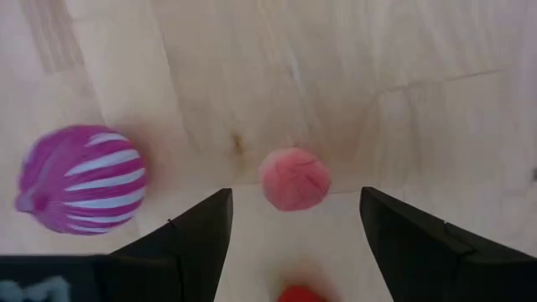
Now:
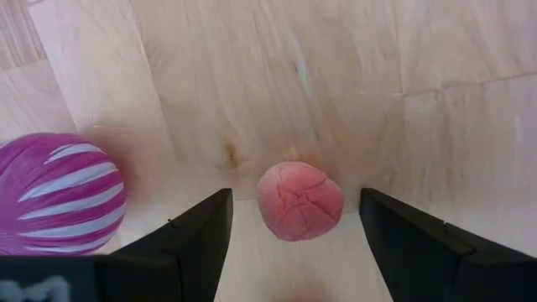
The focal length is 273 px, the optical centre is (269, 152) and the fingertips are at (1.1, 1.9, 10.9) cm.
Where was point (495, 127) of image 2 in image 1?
[452, 118]
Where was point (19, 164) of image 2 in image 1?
[61, 149]
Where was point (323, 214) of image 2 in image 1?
[314, 188]
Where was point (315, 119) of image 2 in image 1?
[307, 113]
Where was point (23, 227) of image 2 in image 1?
[64, 199]
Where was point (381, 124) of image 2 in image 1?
[360, 116]
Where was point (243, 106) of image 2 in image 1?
[248, 104]
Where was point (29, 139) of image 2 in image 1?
[69, 130]
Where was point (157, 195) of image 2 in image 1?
[173, 180]
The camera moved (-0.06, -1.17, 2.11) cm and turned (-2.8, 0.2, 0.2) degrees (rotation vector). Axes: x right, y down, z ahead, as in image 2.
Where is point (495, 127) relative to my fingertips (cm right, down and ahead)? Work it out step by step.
Same point in image 1: (452, 118)
Lens distortion: small
Without the rotation = (452, 118) rotated by (2.8, -0.2, -0.2) degrees = (452, 104)
Disparity in x = 452 - 495 = -43 px
Pixels from centre = 452 - 269 = 183 px
Depth = (focal length * move right - pixels from centre * move ahead) / disparity = (273 * (-0.06) - 183 * 2.11) / (-43) = (-16.38 - 386.13) / (-43) = -402.51 / (-43) = 9.4 cm
Right of the camera ~ 7.9 cm
Down from the camera ~ -0.9 cm
From the fingertips = (right, down, depth) - fingertips = (7.9, -0.9, 9.4) - (1.1, 1.9, 10.9) = (6.8, -2.8, -1.5) cm
Between the fingers? no
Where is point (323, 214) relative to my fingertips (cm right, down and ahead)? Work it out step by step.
Same point in image 1: (314, 188)
Lens distortion: small
Without the rotation = (314, 188) rotated by (2.8, -0.2, -0.2) degrees = (313, 174)
Disparity in y = 174 - 214 = -40 px
Pixels from centre = 174 - 152 = 22 px
Depth = (focal length * move down - pixels from centre * move ahead) / disparity = (273 * (-1.17) - 22 * 2.11) / (-40) = (-319.41 - 46.42) / (-40) = -365.83 / (-40) = 9.1 cm
Right of the camera = (x - centre x) * depth / focal length = (323 - 269) * 9.1 / 273 = 1.8 cm
Down from the camera = (y - centre y) * depth / focal length = (214 - 152) * 9.1 / 273 = 2.1 cm
From the fingertips = (right, down, depth) - fingertips = (1.8, 2.1, 9.1) - (1.1, 1.9, 10.9) = (0.7, 0.2, -1.8) cm
Between the fingers? yes
